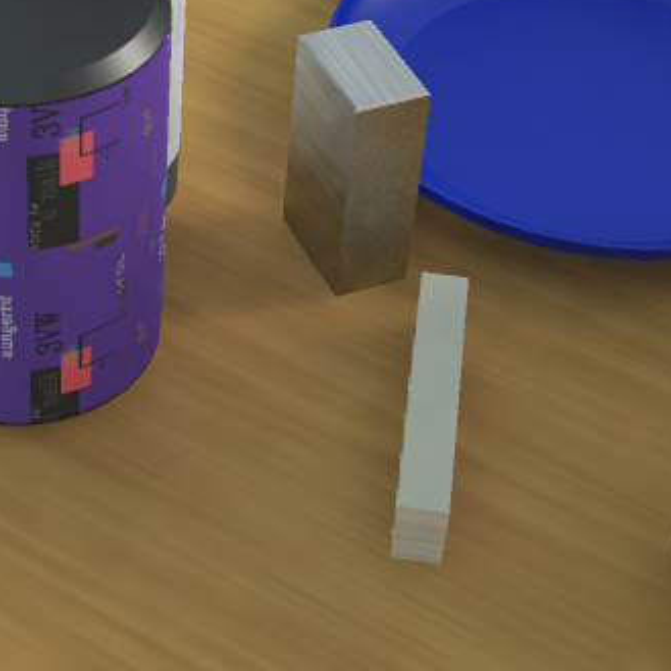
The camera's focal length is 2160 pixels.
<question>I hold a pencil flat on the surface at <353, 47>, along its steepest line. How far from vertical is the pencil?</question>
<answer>90°</answer>
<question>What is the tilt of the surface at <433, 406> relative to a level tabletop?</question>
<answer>0°</answer>
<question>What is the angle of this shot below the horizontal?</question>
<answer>44°</answer>
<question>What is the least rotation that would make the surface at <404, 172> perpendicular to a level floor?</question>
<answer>0°</answer>
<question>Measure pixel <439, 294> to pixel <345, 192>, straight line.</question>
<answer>3.6 centimetres</answer>
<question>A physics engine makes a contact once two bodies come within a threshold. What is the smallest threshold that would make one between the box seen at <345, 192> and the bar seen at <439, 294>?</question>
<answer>1.6 centimetres</answer>
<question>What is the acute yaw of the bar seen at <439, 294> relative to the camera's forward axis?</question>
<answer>1°</answer>
